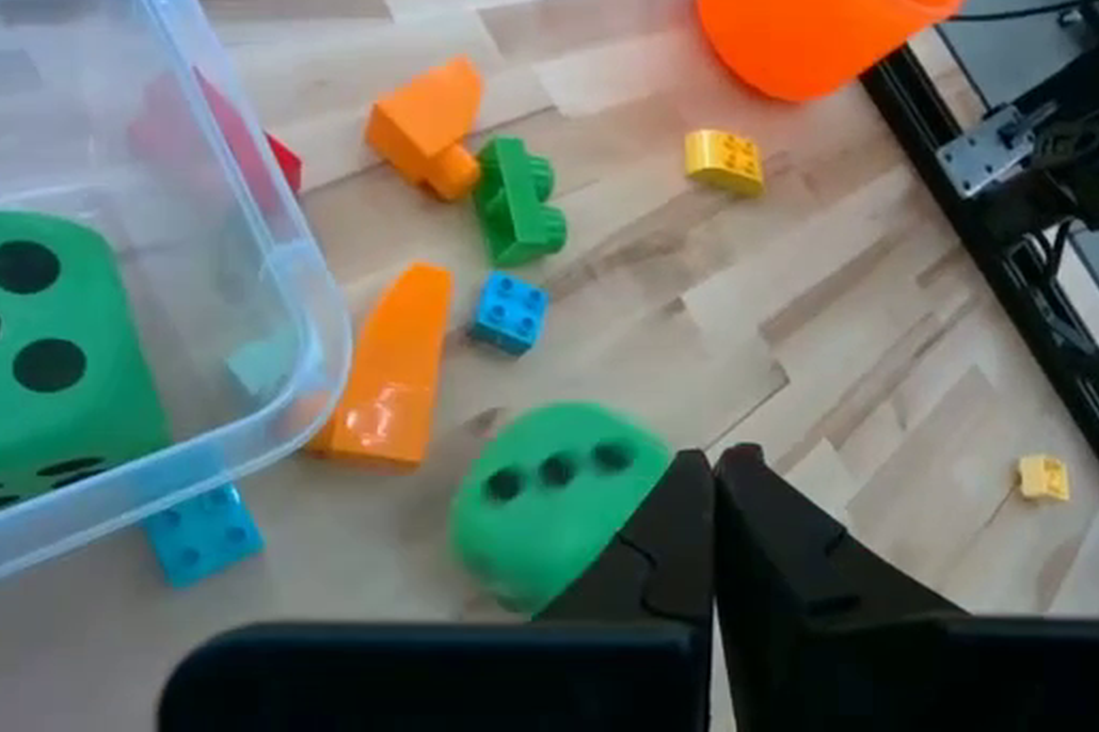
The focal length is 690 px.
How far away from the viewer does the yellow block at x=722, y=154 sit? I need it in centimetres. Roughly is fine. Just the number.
47

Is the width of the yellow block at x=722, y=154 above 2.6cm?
Yes

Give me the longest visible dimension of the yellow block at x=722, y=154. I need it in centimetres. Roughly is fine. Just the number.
5

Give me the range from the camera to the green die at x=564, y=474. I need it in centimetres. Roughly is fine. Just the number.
28

